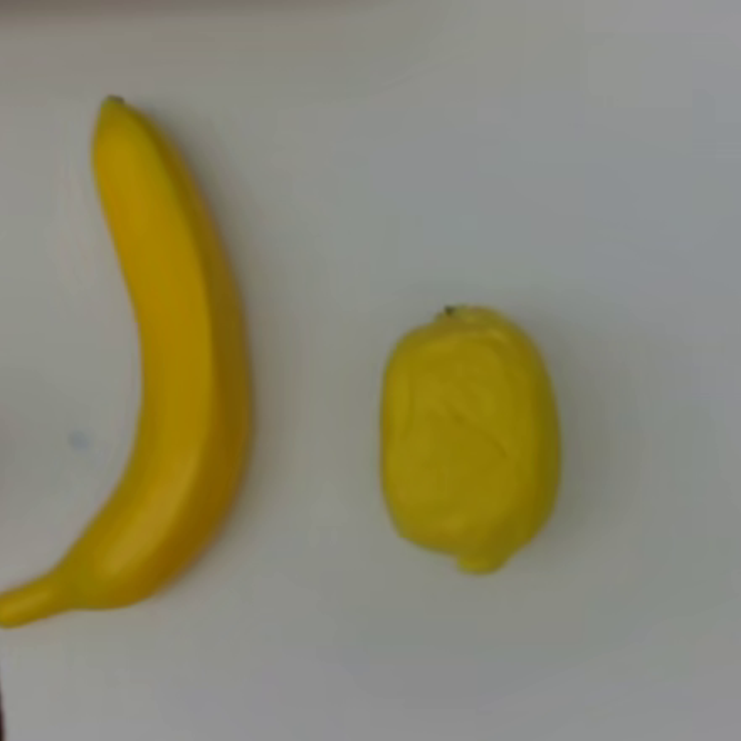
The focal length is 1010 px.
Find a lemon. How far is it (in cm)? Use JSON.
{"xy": [471, 439], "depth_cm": 30.7}
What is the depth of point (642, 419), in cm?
35.8
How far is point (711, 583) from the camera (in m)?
0.344
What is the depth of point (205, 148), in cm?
39.8
